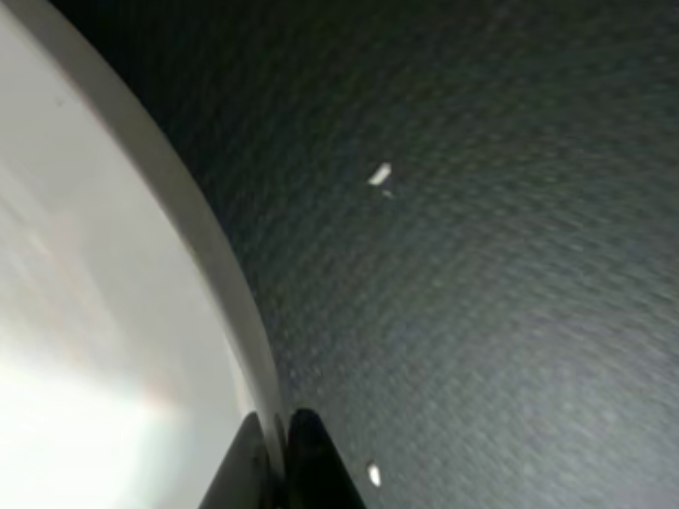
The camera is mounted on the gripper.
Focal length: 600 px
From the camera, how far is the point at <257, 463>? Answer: About 0.075 m
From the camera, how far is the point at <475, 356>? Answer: About 0.172 m
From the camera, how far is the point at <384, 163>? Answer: About 0.152 m
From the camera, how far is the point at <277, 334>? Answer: About 0.165 m
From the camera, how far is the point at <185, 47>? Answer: About 0.138 m
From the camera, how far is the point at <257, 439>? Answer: About 0.081 m
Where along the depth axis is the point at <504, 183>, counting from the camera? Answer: About 0.156 m
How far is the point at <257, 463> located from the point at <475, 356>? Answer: About 0.108 m
